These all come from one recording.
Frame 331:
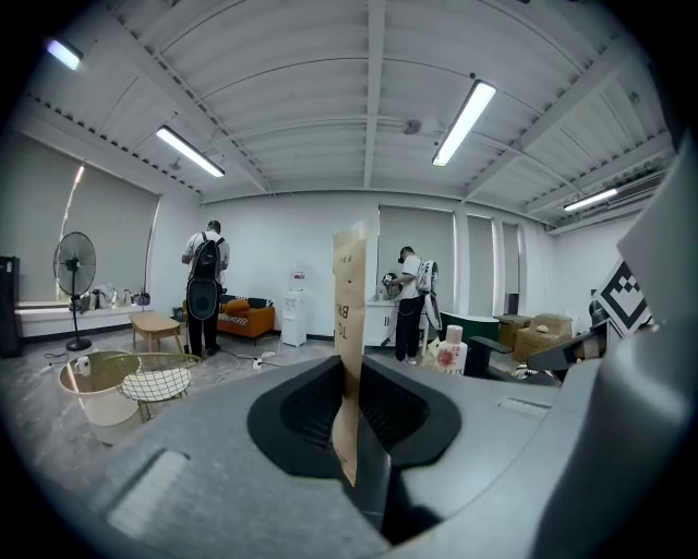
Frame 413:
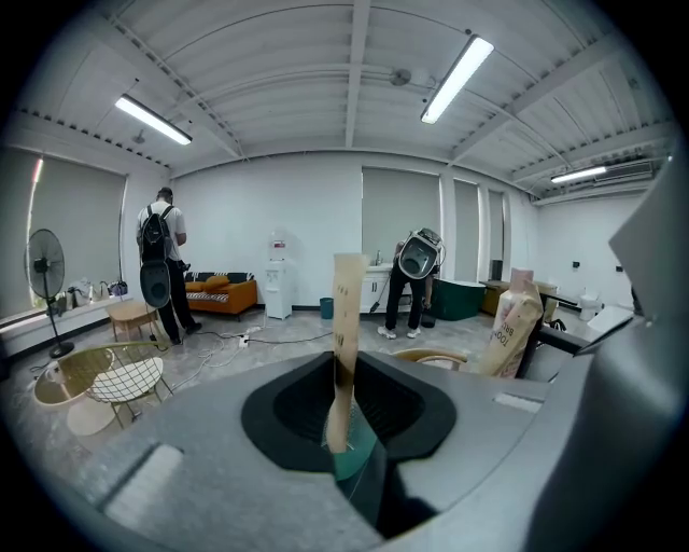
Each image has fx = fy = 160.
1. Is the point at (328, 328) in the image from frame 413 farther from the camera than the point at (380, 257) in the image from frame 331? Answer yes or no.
no
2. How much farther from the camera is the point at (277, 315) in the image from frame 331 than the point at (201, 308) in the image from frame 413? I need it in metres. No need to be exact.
0.8m
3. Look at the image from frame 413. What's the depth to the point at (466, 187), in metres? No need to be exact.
approx. 2.7m
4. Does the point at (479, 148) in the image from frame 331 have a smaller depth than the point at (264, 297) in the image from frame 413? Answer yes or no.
yes
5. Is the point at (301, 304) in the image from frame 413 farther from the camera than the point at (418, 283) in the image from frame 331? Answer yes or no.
yes
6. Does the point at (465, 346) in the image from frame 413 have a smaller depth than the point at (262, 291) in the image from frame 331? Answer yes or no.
yes
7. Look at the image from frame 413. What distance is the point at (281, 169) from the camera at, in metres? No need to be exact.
approx. 2.5m
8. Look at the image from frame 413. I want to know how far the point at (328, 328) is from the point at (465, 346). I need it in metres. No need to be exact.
approx. 1.7m
